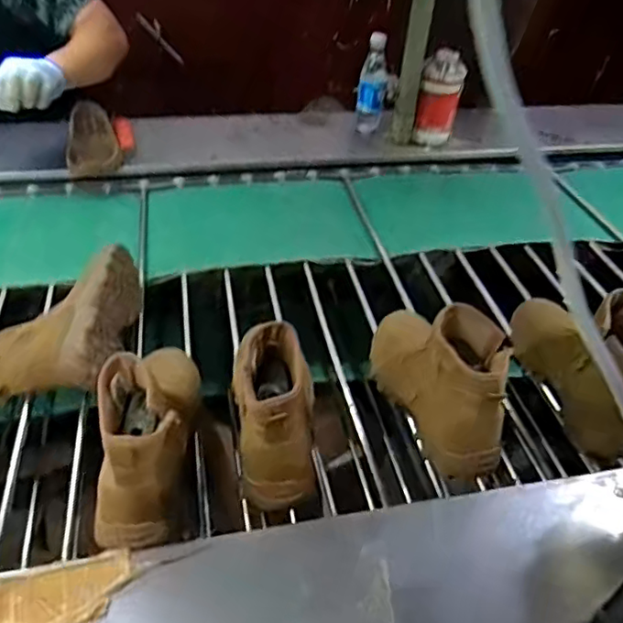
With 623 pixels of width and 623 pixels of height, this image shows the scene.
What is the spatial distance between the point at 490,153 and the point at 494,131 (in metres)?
0.089

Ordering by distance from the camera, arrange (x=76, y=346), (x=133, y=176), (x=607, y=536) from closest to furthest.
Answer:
(x=607, y=536) → (x=76, y=346) → (x=133, y=176)

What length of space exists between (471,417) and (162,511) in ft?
1.134

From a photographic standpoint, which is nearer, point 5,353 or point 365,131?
point 5,353

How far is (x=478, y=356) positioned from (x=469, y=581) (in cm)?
23.9

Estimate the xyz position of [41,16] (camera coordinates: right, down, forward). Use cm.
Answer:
(-54.7, -59.7, 121.4)

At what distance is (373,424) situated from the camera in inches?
48.73

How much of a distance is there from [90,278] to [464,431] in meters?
0.527

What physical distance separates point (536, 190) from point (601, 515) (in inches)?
32.38

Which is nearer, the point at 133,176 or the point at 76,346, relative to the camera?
the point at 76,346

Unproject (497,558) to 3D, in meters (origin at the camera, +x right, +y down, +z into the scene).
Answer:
(0.191, 0.254, 0.615)

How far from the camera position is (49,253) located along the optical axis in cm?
102.9

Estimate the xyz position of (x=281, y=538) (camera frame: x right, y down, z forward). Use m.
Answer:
(-0.030, 0.232, 0.613)

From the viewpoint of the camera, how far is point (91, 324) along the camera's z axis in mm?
757

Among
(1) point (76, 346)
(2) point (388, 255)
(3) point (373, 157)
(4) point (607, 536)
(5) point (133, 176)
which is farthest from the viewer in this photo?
(3) point (373, 157)

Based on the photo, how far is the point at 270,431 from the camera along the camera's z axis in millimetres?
603

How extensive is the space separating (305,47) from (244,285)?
60.35 inches

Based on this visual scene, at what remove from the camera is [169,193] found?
1177 mm

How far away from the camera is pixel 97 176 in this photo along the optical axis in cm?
114.1

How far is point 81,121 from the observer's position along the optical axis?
1.259 m

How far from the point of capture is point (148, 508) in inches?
22.98

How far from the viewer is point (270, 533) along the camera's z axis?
0.616m

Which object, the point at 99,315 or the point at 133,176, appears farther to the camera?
the point at 133,176
